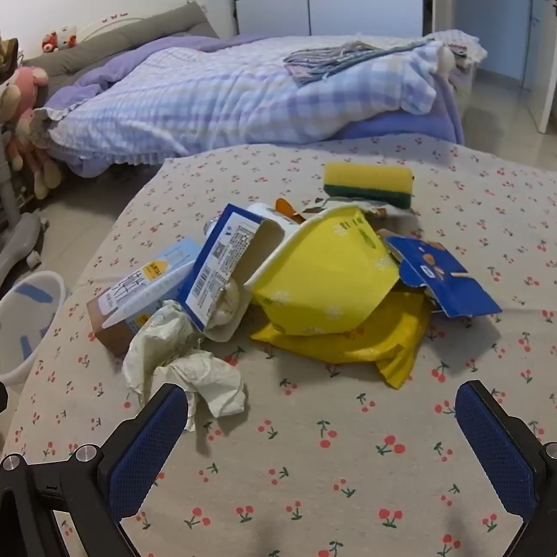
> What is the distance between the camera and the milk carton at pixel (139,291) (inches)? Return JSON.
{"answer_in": 8.8}
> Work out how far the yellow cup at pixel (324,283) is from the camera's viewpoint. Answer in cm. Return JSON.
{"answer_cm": 19.2}
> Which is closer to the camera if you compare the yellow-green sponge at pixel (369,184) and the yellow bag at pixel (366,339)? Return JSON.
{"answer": "yellow bag"}
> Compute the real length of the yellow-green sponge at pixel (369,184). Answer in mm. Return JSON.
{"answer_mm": 87}
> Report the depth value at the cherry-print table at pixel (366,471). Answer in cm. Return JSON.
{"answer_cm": 16.8}
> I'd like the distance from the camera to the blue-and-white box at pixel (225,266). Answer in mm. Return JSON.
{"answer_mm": 212}
